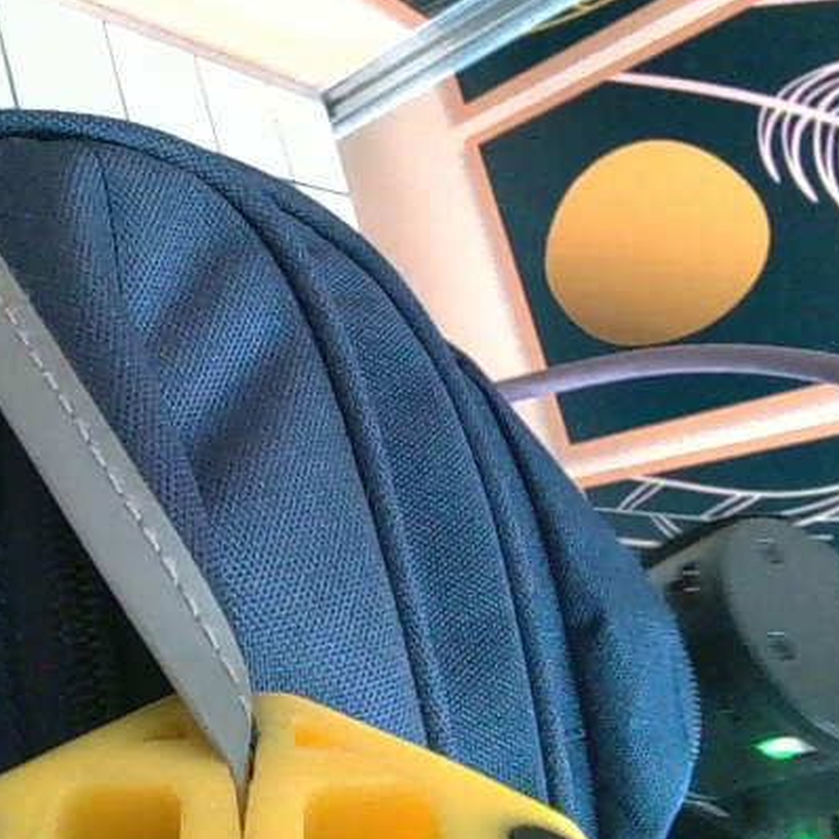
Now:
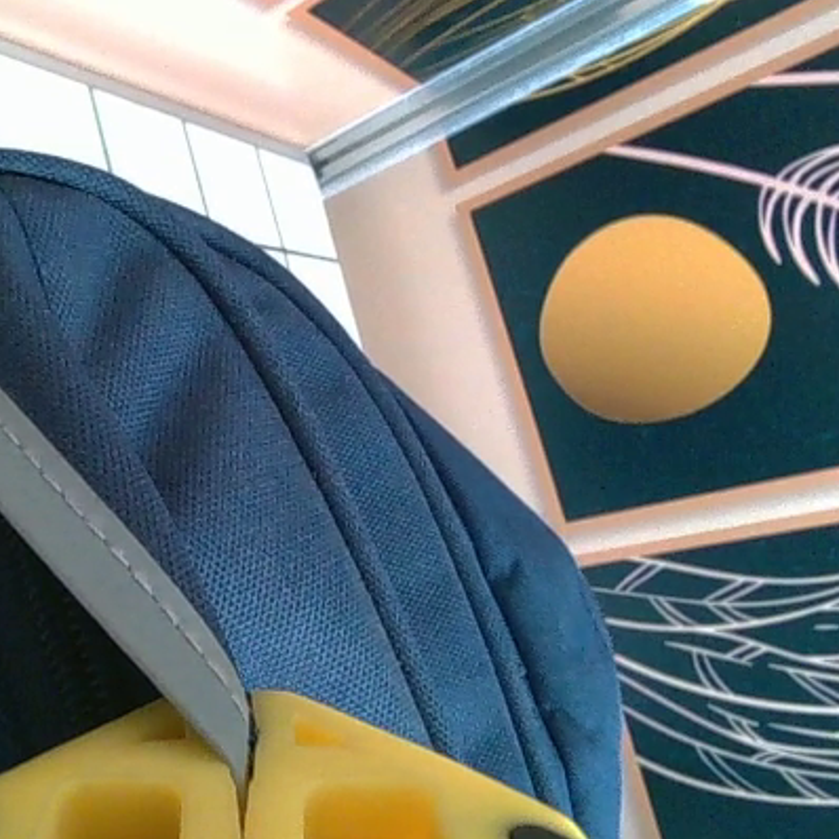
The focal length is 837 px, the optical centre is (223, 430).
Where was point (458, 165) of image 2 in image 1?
[466, 99]
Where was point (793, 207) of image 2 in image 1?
[792, 126]
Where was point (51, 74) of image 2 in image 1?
[66, 8]
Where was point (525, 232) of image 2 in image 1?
[532, 164]
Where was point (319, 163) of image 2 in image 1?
[332, 102]
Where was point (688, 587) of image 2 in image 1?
[687, 503]
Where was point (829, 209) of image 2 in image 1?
[827, 126]
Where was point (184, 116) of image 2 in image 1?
[195, 53]
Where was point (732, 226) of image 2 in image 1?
[733, 148]
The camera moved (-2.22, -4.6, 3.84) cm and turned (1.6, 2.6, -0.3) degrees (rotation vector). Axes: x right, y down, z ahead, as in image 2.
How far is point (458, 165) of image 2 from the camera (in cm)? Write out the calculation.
Match in image 1: (466, 99)
Lens distortion: small
Without the rotation = (466, 99) rotated by (-1.6, -2.6, 0.3) degrees = (425, 131)
Parallax in y = 131 - 165 = -34 px
Pixels from centre = 131 - 430 = -299 px
Depth = (focal length * move down - pixels from centre * move ahead) / parallax = (837 * (-4.6) - (-299) * 3.84) / (-34) = (-3850.2 - (-1148.16)) / (-34) = -2702.04 / (-34) = 79.5 cm
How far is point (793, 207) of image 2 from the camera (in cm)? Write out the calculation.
Match in image 1: (792, 126)
Lens distortion: small
Without the rotation = (792, 126) rotated by (-1.6, -2.6, 0.3) degrees = (735, 163)
Parallax in x = 735 - 793 = -58 px
Pixels from centre = 735 - 223 = 512 px
Depth = (focal length * move right - pixels from centre * move ahead) / parallax = (837 * (-2.22) - 512 * 3.84) / (-58) = (-1858.14 - 1966.08) / (-58) = -3824.22 / (-58) = 65.9 cm
